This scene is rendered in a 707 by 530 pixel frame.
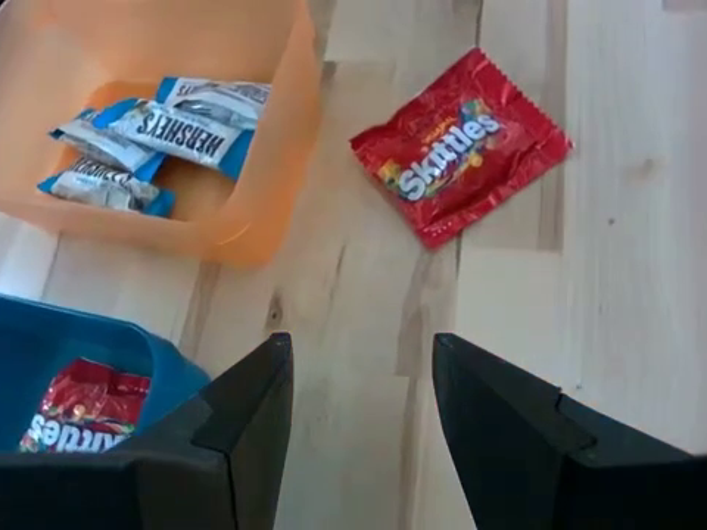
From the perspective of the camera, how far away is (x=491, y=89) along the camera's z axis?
0.785 ft

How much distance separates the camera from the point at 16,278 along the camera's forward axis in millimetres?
267

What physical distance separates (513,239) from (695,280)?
0.235ft

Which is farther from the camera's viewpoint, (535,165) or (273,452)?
(535,165)

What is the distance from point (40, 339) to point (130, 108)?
0.138 m

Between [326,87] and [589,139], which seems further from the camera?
[326,87]

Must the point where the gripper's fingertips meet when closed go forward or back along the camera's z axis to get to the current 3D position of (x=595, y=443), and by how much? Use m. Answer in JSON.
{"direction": "back", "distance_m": 0.048}

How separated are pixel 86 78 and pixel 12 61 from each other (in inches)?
1.80

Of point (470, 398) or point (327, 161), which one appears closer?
point (470, 398)

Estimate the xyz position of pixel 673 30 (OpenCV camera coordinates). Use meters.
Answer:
(0.157, -0.115, 0.244)

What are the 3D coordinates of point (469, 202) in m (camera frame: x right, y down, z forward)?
(0.054, -0.029, 0.228)

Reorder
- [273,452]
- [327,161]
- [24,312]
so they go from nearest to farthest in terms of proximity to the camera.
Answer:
[273,452]
[24,312]
[327,161]

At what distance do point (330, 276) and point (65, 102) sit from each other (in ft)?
0.706

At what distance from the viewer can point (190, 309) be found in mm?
239

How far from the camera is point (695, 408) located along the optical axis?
0.186 meters

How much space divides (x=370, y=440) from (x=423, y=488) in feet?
0.090

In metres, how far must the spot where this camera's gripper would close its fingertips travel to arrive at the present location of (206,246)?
0.121

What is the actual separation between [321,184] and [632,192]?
14.4cm

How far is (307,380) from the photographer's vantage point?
0.709ft

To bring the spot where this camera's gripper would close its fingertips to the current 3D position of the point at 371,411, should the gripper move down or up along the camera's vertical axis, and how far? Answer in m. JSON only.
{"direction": "down", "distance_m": 0.043}

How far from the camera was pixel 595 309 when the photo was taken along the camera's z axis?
20.5 centimetres

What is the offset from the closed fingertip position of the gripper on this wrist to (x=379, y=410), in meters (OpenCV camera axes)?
(0.008, 0.042, 0.096)

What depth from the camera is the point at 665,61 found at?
239 millimetres

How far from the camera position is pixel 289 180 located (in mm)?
233

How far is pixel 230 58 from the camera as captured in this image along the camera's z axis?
0.267 meters

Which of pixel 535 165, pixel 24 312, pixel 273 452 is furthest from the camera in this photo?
pixel 535 165

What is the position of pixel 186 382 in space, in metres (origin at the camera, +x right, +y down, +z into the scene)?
(-0.067, 0.047, 0.185)
